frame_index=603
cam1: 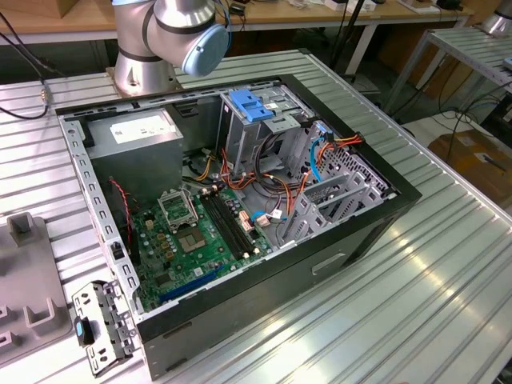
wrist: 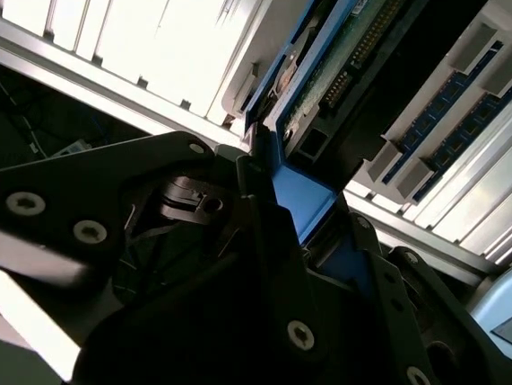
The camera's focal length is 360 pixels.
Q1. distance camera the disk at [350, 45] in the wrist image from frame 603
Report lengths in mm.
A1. 119 millimetres

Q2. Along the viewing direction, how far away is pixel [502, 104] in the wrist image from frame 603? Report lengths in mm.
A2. 276 millimetres

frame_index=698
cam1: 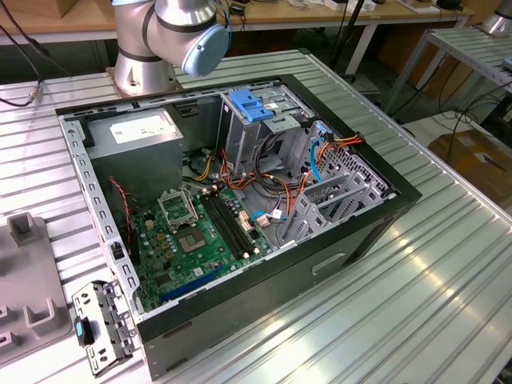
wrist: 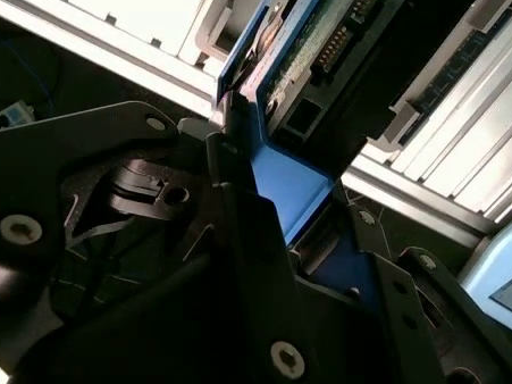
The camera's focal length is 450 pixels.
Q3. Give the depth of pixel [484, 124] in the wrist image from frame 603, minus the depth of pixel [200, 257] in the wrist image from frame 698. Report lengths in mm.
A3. 197 millimetres

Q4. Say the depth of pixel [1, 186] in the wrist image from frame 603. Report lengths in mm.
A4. 67 millimetres

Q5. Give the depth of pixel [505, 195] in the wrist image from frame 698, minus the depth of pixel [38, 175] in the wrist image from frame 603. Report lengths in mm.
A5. 383 millimetres

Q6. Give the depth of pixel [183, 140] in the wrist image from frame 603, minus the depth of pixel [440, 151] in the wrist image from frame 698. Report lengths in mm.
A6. -319 millimetres

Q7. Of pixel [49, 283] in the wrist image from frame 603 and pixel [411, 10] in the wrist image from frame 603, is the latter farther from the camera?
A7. yes

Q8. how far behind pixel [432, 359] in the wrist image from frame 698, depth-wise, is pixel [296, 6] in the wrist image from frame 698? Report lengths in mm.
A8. 78 millimetres

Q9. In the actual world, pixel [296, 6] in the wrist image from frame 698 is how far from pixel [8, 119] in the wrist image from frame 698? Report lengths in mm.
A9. 1339 millimetres

